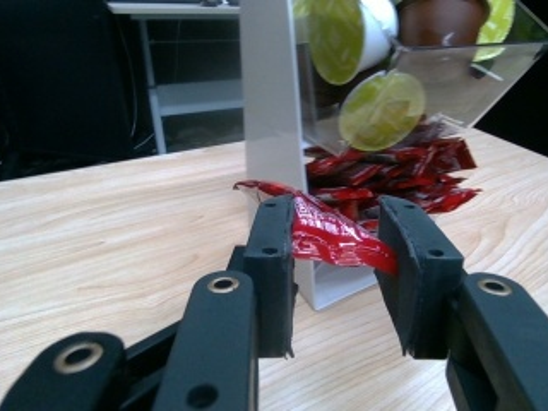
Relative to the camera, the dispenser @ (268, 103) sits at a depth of 10.7 inches.
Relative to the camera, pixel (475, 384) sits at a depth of 2.5 inches.
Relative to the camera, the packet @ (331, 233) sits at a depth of 3.6 inches.
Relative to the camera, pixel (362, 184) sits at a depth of 9.6 inches.
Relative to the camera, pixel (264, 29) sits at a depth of 9.9 inches.
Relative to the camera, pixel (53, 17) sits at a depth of 54.2 inches.
